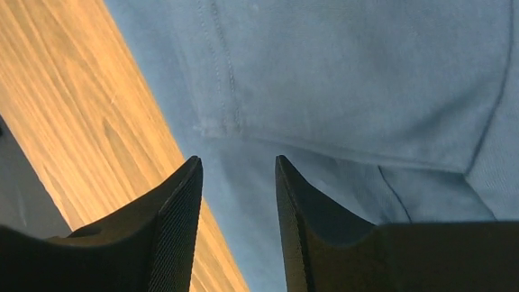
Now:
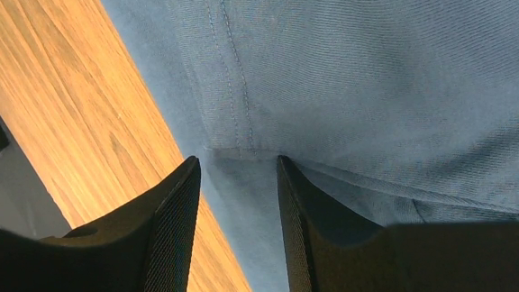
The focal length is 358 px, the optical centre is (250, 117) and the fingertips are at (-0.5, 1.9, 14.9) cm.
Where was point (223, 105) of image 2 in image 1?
[212, 88]
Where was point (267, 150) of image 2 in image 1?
[251, 128]
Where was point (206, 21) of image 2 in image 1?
[196, 10]
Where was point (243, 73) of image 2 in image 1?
[230, 57]
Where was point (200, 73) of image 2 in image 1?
[190, 58]
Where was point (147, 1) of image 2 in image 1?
out of view
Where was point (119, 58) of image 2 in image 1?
[113, 45]
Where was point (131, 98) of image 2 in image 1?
[123, 84]
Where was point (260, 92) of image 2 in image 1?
[245, 74]
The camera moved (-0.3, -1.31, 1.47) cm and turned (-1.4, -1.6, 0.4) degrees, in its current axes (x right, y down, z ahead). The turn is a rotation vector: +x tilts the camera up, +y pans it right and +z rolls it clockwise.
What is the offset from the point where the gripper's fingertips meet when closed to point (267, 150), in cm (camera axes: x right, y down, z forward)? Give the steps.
Match in image 1: (251, 128)
Lens distortion: small
Without the rotation = (251, 128) rotated by (1.4, 1.6, -0.4) degrees = (261, 119)
Parallax in y = 119 − 150 = -31 px
Pixels from centre = 119 − 117 = 2 px
Depth = (focal length × move down − pixels from centre × move ahead) / parallax = (358 × (-1.31) − 2 × 1.47) / (-31) = (-468.98 − 2.94) / (-31) = -471.92 / (-31) = 15.2 cm
Right of the camera = (x − centre x) × depth / focal length = (267 − 250) × 15.2 / 358 = 0.7 cm
Down from the camera = (y − centre y) × depth / focal length = (150 − 117) × 15.2 / 358 = 1.4 cm
Offset = (right, down, depth) − fingertips = (0.7, 1.4, 15.2) − (-0.5, 1.9, 14.9) = (1.2, -0.5, 0.3) cm
If I closed now, would that point be between the fingertips? maybe
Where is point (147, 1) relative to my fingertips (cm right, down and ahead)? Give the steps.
Match in image 1: out of view, so can't triangulate
Depth by eye ≈ 14.7 cm
Right of the camera = (x − centre x) × depth / focal length = (147 − 250) × 14.7 / 358 = -4.2 cm
Down from the camera = (y − centre y) × depth / focal length = (1 − 117) × 14.7 / 358 = -4.8 cm
Offset = (right, down, depth) − fingertips = (-4.2, -4.8, 14.7) − (-0.5, 1.9, 14.9) = (-3.7, -6.7, -0.2) cm
If I closed now, would that point be between the fingertips? no
